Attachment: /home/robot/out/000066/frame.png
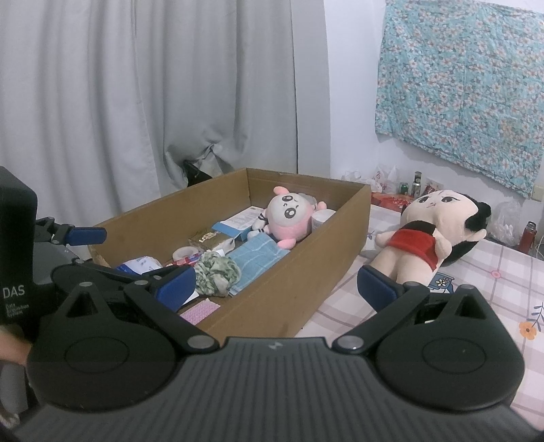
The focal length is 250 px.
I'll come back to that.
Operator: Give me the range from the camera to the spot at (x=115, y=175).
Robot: roughly 96.8 cm
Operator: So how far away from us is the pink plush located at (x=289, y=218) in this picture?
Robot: roughly 41.9 cm
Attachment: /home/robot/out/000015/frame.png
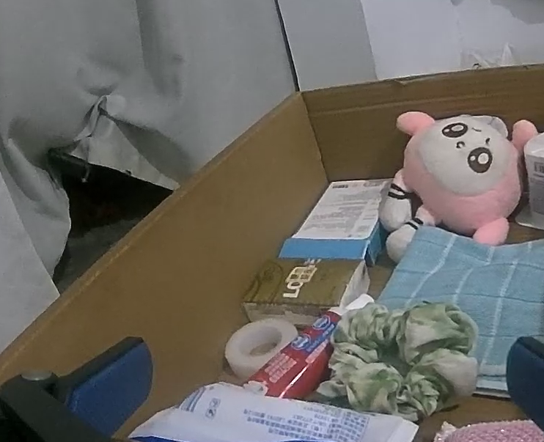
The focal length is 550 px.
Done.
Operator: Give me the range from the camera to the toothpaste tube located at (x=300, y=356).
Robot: roughly 32.9 cm
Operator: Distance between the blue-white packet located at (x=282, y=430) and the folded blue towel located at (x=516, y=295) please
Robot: roughly 17.7 cm
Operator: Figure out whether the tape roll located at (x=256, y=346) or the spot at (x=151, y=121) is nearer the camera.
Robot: the tape roll located at (x=256, y=346)
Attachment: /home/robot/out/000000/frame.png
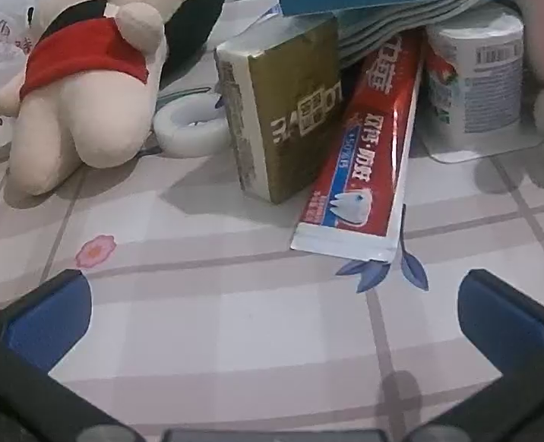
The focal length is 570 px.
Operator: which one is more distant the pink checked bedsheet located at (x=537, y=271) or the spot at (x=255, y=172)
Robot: the spot at (x=255, y=172)
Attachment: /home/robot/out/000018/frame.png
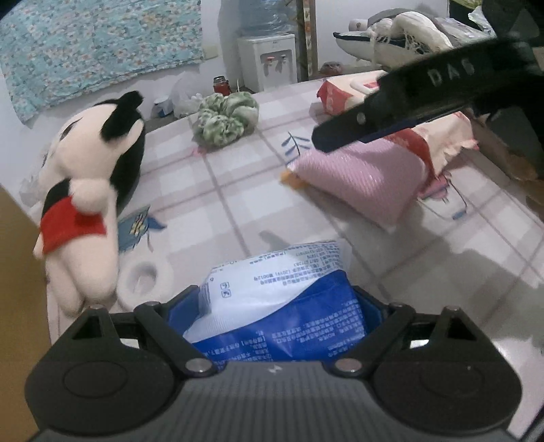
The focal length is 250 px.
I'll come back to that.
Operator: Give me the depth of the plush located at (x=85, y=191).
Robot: roughly 15.1 cm
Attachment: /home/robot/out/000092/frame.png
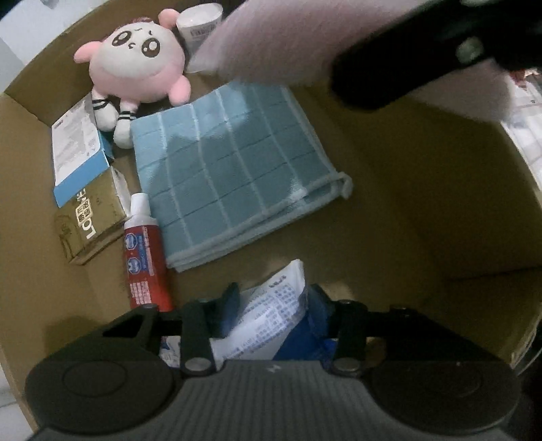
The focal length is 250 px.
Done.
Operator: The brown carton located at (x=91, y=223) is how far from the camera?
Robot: roughly 16.1 cm
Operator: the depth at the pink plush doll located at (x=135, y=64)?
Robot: roughly 15.2 cm
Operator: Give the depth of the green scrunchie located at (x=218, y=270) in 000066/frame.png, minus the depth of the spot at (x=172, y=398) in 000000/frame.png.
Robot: 12.6 cm
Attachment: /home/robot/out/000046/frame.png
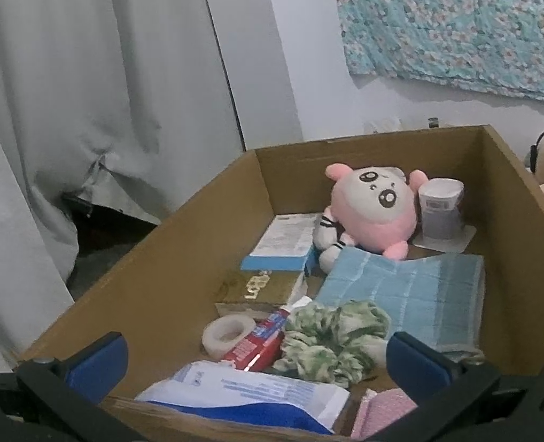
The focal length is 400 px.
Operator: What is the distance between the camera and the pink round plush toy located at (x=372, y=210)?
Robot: roughly 40.8 cm
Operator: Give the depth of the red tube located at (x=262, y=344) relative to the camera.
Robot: roughly 31.8 cm
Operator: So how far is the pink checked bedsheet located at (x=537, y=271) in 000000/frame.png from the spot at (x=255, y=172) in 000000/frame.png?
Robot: roughly 12.6 cm
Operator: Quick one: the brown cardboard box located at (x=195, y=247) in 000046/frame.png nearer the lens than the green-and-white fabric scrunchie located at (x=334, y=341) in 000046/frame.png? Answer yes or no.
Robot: no
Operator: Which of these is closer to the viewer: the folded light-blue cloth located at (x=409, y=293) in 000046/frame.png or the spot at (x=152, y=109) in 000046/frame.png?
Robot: the folded light-blue cloth located at (x=409, y=293) in 000046/frame.png
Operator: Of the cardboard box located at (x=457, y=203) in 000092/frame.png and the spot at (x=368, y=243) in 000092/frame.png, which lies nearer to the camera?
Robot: the cardboard box located at (x=457, y=203) in 000092/frame.png
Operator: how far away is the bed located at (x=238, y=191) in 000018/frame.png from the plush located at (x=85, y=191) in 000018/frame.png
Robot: roughly 13.4 cm
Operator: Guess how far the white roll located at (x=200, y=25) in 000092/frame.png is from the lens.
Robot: roughly 16.4 cm
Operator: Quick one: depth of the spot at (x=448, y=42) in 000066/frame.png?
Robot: roughly 105.1 cm
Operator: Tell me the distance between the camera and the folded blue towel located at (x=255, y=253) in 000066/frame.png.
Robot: roughly 38.6 cm
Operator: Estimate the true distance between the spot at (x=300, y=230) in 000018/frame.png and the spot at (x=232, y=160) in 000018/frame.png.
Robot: roughly 11.6 cm
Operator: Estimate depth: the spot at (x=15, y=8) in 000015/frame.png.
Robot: roughly 113.2 cm
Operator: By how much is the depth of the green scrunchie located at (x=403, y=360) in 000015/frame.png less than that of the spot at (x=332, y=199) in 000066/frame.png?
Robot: 13.3 cm
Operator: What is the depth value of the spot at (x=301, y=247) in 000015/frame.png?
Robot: roughly 43.2 cm
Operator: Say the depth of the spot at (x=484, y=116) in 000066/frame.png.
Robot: roughly 109.3 cm
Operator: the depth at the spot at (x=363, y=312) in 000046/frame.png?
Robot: roughly 28.7 cm
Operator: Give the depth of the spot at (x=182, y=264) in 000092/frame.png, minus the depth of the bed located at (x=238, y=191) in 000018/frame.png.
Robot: -5.0 cm
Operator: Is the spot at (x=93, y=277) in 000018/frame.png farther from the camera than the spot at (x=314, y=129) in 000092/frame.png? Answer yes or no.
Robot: no
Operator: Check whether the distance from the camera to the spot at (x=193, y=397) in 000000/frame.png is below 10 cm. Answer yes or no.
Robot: no
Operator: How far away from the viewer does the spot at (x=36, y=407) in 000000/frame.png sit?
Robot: roughly 7.1 cm
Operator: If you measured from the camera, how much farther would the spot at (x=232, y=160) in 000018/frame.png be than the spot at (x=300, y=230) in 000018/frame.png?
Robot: roughly 6.3 cm
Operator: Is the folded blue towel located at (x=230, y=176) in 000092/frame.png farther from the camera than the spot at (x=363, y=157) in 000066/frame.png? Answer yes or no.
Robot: no
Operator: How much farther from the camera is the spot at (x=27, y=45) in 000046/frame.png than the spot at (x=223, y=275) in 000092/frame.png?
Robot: 83.7 cm
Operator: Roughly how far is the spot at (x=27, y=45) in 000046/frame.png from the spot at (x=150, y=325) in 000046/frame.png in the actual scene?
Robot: roughly 118.1 cm
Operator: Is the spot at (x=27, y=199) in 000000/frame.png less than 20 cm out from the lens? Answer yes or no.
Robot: no
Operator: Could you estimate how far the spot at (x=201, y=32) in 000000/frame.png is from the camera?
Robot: roughly 35.9 cm
